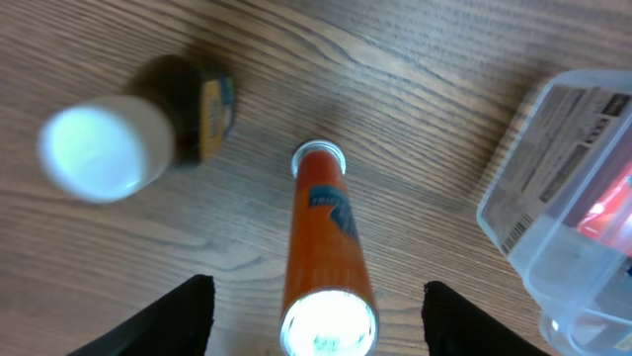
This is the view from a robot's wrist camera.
(1) Identify whichever of the surface at x=281, y=241 and the surface at x=550, y=149 lies farther from the camera. Use a full sentence.
Solution: Between the surface at x=550, y=149 and the surface at x=281, y=241, the one that lies farther from the camera is the surface at x=281, y=241.
(2) Hey, which is nearer the camera, the surface at x=193, y=70 or the surface at x=398, y=281? Use a full sentence.
Solution: Of the surface at x=193, y=70 and the surface at x=398, y=281, nearest the camera position is the surface at x=193, y=70.
(3) Depth to the surface at x=240, y=268, please. Use a full sentence.
Solution: The camera is separated from the surface at x=240, y=268 by 0.242 m.
(4) The surface at x=202, y=220 is less than 0.1 m from camera, true? True or false?
Solution: False
(5) Check: the surface at x=225, y=270 nearer than 0.2 m to camera? True or false?
Solution: False
(6) What is the direct line distance between the surface at x=550, y=149 and the surface at x=240, y=268? Use a full sentence.
Solution: Between the surface at x=550, y=149 and the surface at x=240, y=268, the distance is 0.212 m.
